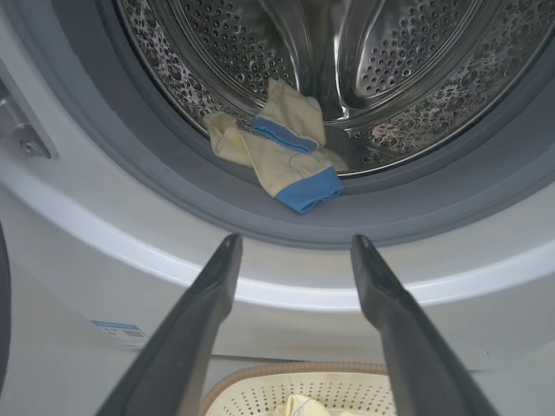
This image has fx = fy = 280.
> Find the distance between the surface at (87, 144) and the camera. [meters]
Approx. 0.178 m.
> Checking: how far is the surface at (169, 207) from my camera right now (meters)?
Approx. 0.210 m.
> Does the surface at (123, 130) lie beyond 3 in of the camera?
Yep.
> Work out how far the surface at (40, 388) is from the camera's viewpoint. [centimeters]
Approx. 44.7 cm.
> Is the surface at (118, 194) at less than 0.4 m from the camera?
Yep.
